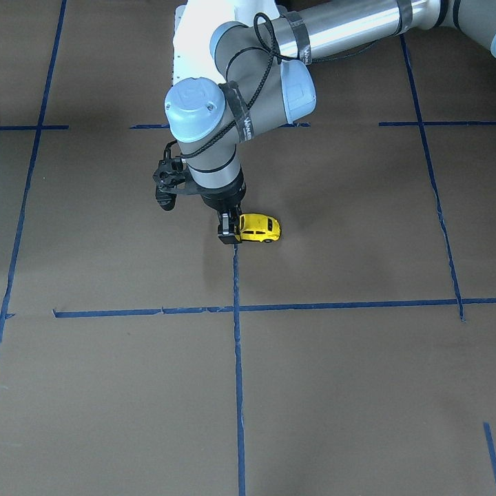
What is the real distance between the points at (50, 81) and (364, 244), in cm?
74.6
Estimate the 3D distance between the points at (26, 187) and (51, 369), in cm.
36.2
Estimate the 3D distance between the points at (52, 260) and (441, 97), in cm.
87.2
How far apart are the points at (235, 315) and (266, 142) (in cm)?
36.9
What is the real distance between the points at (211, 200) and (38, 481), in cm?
49.5
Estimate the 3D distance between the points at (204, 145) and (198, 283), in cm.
30.5
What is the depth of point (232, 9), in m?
0.910
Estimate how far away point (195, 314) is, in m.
0.826
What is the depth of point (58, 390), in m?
0.765
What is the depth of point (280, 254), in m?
0.881
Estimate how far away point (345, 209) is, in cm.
92.3
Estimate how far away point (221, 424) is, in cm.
75.5
